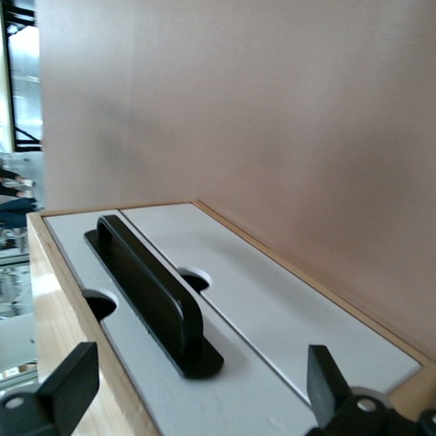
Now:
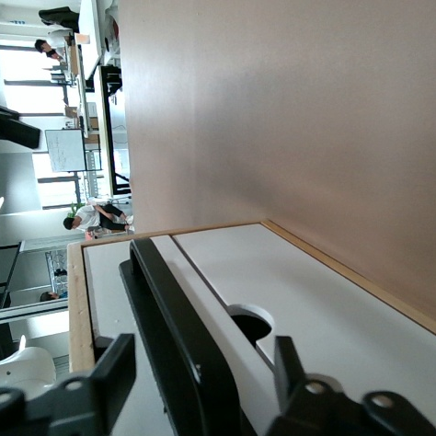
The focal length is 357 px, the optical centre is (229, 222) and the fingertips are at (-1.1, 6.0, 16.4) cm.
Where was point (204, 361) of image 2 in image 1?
[182, 298]
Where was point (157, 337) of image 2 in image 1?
[133, 287]
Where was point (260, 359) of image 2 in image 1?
[205, 303]
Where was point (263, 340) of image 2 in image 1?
[205, 292]
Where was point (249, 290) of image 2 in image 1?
[191, 257]
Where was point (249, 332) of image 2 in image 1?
[195, 286]
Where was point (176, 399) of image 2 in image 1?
[155, 325]
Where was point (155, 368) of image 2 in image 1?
[136, 308]
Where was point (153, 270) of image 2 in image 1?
[127, 240]
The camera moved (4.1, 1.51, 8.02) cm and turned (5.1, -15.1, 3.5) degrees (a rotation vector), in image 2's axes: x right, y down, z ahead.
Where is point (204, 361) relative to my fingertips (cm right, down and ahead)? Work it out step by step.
In image 1: (182, 298)
Lens distortion: small
Corrected for the turn = (182, 298) rotated by (-5.1, 15.1, -3.5) degrees = (283, 332)
Shift in x = 283 - 204 = 79 px
Pixels from centre = 283 - 229 = 54 px
Depth = (focal length × move right - pixels from centre × move ahead) / shift = (357 × 4.1 - 54 × 8.02) / 79 = (1463.7 - 433.08) / 79 = 1030.62 / 79 = 13.0 cm
Right of the camera = (x - centre x) × depth / focal length = (204 - 229) × 13.0 / 357 = -0.9 cm
Down from the camera = (y - centre y) × depth / focal length = (361 - 222) × 13.0 / 357 = 5.1 cm
Offset = (right, down, depth) - fingertips = (-0.9, 5.1, 13.0) - (-1.1, 6.0, 16.4) = (0.2, -0.9, -3.4) cm
Would closing now pinch that exact spot? maybe
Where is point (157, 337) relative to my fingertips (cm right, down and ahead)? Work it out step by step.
In image 1: (133, 287)
Lens distortion: small
Corrected for the turn = (133, 287) rotated by (-5.1, 15.1, -3.5) degrees = (233, 321)
Shift in x = 233 - 157 = 76 px
Pixels from centre = 233 - 229 = 4 px
Depth = (focal length × move right - pixels from centre × move ahead) / shift = (357 × 4.1 - 4 × 8.02) / 76 = (1463.7 - 32.08) / 76 = 1431.62 / 76 = 18.8 cm
Right of the camera = (x - centre x) × depth / focal length = (157 - 229) × 18.8 / 357 = -3.8 cm
Down from the camera = (y - centre y) × depth / focal length = (337 - 222) × 18.8 / 357 = 6.1 cm
Offset = (right, down, depth) - fingertips = (-3.8, 6.1, 18.8) - (-1.1, 6.0, 16.4) = (-2.7, 0.1, 2.4) cm
Would closing now pinch that exact spot? no
